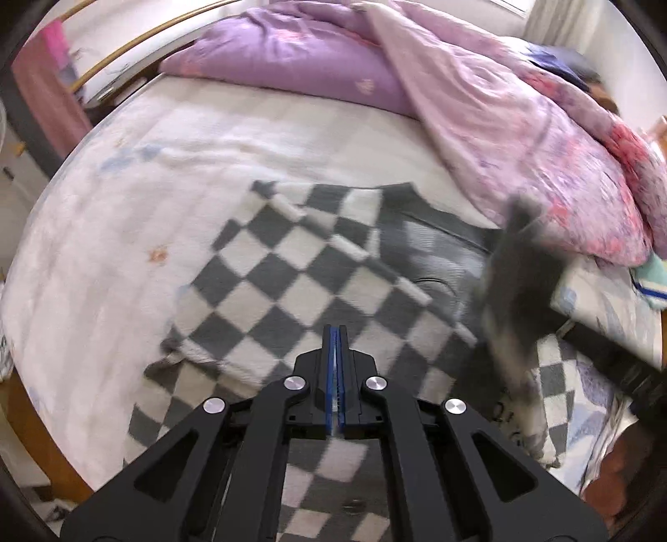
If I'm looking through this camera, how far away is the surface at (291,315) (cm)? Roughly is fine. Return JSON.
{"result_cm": 26}
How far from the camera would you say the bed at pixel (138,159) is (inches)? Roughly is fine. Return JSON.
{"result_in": 14}
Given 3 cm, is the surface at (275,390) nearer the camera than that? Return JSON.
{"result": false}
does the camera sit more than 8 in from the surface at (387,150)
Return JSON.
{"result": true}
